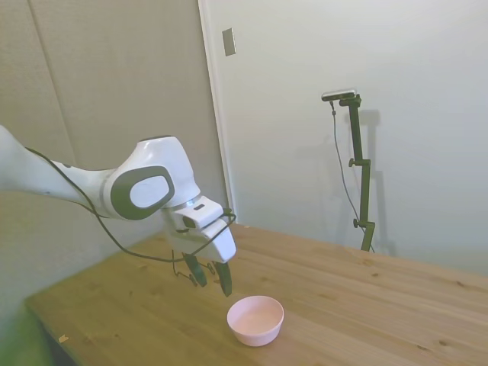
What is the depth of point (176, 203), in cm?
56.2
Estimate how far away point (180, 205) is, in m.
0.56
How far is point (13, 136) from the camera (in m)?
0.40
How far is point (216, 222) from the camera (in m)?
0.56
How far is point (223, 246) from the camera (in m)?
0.55
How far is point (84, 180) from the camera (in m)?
0.55
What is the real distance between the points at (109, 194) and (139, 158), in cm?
7.9
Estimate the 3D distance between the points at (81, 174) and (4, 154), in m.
0.17
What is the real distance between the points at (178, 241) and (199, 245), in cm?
8.2
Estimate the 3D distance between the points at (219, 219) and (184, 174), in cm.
10.6
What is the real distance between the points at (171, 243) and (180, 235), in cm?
6.0
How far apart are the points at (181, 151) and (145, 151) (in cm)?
6.6
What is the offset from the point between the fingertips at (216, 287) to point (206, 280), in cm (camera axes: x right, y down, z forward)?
-2.6, -0.7, 3.1
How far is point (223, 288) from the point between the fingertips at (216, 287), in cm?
5.3
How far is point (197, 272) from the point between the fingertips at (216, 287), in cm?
5.4
